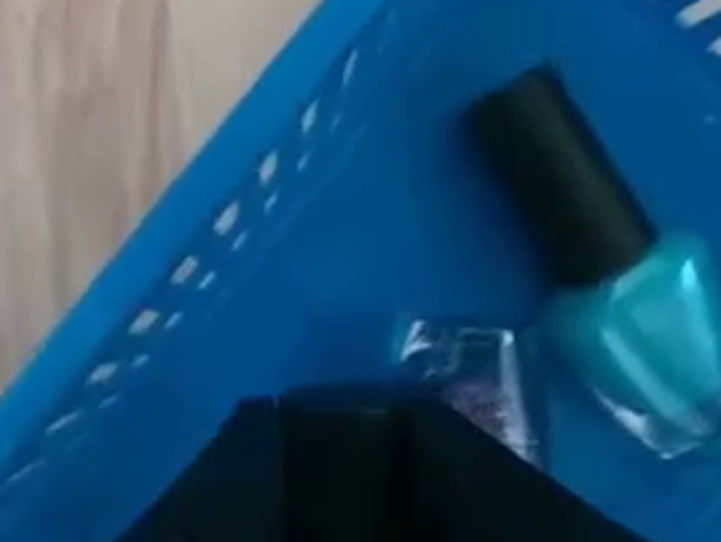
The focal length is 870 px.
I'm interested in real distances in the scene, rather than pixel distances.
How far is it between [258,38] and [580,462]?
0.089 metres

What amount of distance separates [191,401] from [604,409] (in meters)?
0.068

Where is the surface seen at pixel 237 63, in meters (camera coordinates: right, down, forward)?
(-0.021, -0.034, 0.141)

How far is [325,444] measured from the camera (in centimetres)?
9.3

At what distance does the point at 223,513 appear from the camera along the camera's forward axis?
72 millimetres

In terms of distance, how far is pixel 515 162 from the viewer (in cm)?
13.6

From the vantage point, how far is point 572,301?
0.460ft

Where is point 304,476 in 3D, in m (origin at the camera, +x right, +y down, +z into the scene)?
(-0.006, 0.022, 0.093)

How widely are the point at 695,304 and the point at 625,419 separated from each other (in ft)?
0.072

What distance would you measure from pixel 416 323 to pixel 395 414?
0.048 meters

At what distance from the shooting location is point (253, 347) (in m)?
0.138

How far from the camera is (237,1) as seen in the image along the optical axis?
0.141m

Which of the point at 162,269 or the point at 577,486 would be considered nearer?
the point at 162,269

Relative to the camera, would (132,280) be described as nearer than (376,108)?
Yes

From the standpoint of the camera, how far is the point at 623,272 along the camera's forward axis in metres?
0.137

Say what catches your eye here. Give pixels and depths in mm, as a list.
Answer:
- teal bottle (623, 304): 137 mm

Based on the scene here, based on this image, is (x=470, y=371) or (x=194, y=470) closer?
(x=194, y=470)

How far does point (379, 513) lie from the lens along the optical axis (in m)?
0.094
